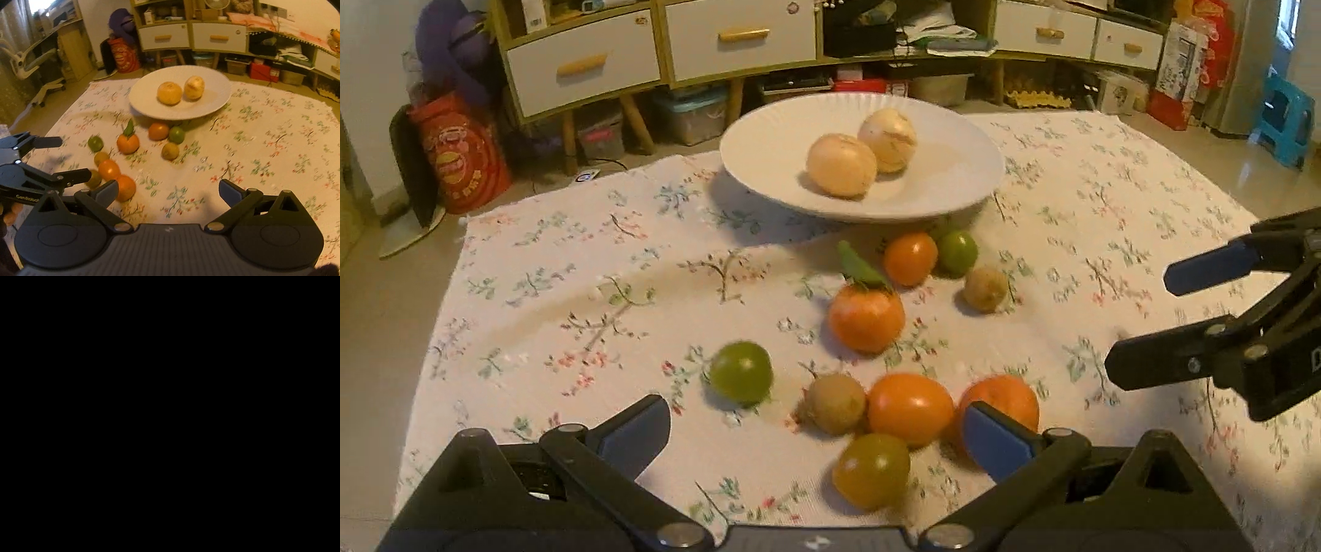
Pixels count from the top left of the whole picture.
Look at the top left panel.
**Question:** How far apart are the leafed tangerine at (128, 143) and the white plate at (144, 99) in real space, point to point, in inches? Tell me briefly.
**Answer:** 4.6 in

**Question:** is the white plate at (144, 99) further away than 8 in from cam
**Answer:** yes

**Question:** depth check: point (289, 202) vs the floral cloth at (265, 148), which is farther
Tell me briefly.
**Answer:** The floral cloth at (265, 148) is deeper.

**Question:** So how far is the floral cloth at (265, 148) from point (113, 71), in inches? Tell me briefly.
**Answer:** It comes to 58.5 in.

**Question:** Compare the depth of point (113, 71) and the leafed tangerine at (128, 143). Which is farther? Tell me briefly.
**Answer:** Point (113, 71), by depth.

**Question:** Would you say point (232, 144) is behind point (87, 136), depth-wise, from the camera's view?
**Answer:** no

